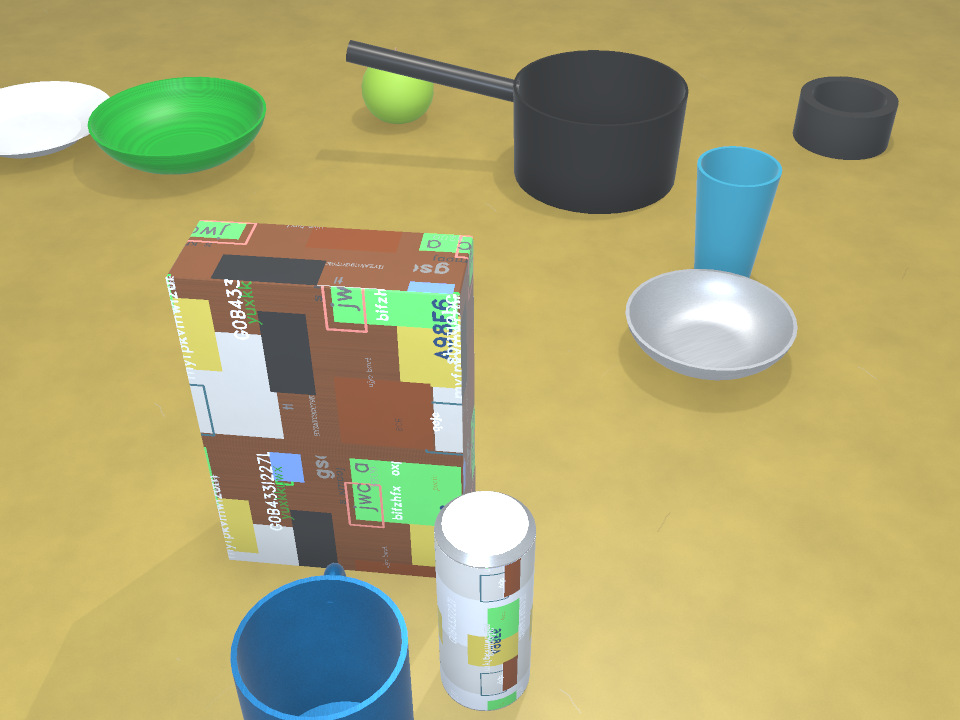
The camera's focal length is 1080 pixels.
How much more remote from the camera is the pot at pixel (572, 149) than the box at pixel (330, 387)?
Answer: Approximately 15.9 inches.
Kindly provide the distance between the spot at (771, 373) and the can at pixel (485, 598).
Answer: Approximately 15.6 inches.
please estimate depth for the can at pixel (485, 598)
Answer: Approximately 22.0 inches.
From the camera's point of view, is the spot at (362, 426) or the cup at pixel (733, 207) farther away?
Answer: The cup at pixel (733, 207).
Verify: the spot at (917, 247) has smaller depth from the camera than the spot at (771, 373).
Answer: No.
